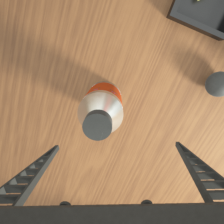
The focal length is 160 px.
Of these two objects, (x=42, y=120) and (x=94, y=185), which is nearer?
(x=42, y=120)

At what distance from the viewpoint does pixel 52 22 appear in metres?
0.24

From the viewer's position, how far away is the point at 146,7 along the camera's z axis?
22.7 centimetres

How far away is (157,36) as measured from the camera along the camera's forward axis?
0.785 feet

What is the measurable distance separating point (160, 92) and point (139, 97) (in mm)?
38

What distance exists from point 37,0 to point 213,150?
392 millimetres

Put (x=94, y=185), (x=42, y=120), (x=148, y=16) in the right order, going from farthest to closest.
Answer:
1. (x=94, y=185)
2. (x=42, y=120)
3. (x=148, y=16)

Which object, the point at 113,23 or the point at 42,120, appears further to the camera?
the point at 42,120

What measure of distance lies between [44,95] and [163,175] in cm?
27.8

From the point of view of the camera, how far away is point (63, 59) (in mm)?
255

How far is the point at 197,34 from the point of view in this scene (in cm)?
23.6

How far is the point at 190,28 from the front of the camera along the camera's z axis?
0.23 m

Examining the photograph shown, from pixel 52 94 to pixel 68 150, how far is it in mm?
111

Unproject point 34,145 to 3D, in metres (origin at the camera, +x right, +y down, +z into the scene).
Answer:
(-0.144, 0.064, 0.309)

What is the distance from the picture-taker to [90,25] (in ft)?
0.78

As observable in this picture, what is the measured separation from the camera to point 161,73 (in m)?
0.26

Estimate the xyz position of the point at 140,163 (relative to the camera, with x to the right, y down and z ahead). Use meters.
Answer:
(0.057, 0.104, 0.319)
